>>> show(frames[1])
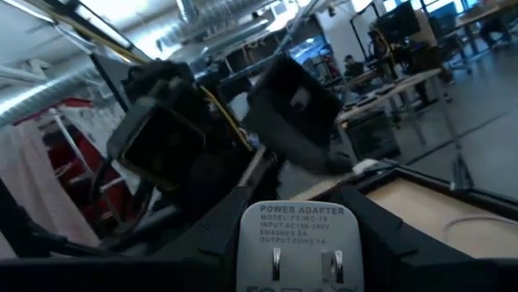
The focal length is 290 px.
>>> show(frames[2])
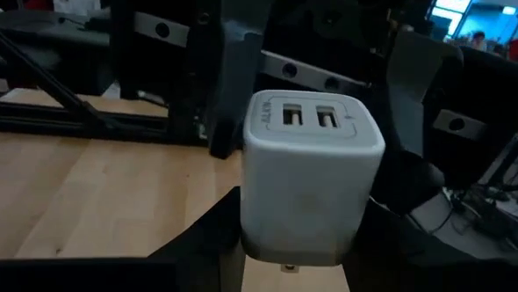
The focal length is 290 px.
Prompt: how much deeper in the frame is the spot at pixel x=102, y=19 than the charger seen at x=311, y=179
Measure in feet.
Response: The spot at pixel x=102, y=19 is farther by 2.2 feet.

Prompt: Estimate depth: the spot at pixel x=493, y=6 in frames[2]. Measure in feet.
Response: About 12.2 feet.

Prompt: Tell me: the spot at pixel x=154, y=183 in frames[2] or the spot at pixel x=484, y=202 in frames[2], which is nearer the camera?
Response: The nearer one is the spot at pixel x=154, y=183 in frames[2].

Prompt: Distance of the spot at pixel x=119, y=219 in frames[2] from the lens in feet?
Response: Looks like 1.2 feet.

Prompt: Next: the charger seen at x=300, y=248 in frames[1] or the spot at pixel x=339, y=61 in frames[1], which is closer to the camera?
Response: The charger seen at x=300, y=248 in frames[1], it seems.

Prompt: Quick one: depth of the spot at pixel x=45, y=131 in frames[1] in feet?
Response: Somewhere near 6.6 feet.

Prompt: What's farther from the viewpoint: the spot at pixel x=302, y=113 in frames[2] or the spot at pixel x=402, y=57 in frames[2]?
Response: It would be the spot at pixel x=402, y=57 in frames[2].

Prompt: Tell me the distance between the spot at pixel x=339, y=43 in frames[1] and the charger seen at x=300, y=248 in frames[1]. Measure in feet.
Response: 17.4 feet

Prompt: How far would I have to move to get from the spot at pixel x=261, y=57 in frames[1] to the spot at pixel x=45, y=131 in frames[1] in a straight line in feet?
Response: Approximately 12.6 feet.

